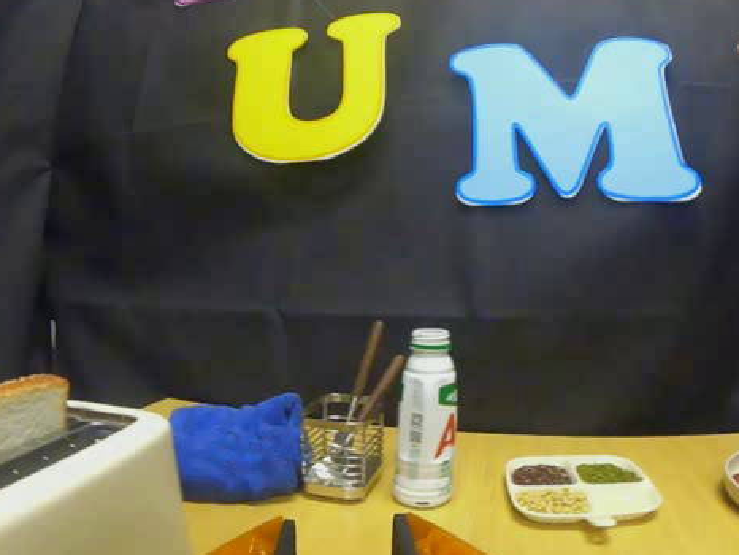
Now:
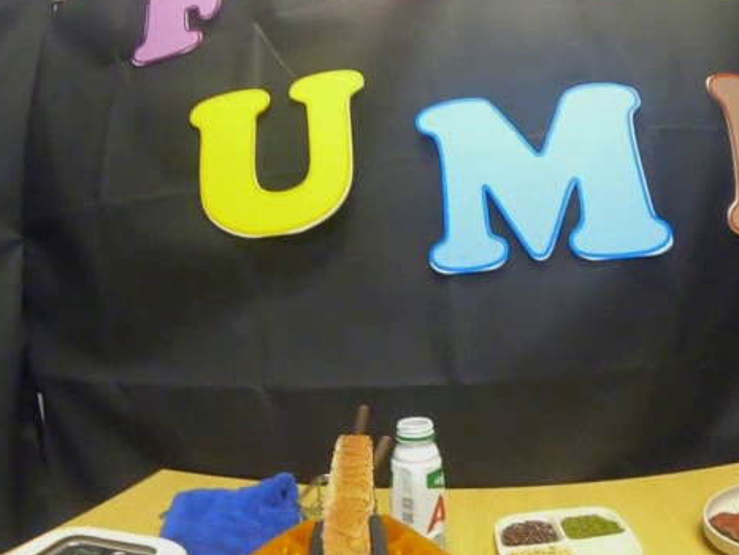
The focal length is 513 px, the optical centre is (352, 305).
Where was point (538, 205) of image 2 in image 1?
[567, 145]
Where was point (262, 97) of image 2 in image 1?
[300, 34]
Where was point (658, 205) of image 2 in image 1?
[688, 153]
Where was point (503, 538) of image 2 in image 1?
[514, 477]
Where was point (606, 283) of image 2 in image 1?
[633, 226]
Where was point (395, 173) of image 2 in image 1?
[426, 110]
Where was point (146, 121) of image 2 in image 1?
[184, 56]
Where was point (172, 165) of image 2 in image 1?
[206, 96]
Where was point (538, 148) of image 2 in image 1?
[570, 92]
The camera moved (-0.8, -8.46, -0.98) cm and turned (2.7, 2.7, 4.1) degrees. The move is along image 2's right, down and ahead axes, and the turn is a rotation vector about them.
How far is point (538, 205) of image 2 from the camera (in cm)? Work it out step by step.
Same point in image 1: (567, 145)
Lens distortion: too large to triangulate
Depth by eye ≈ 67.5 cm
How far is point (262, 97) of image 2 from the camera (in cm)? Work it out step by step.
Same point in image 1: (300, 34)
Lens distortion: too large to triangulate
Depth by eye ≈ 79.1 cm
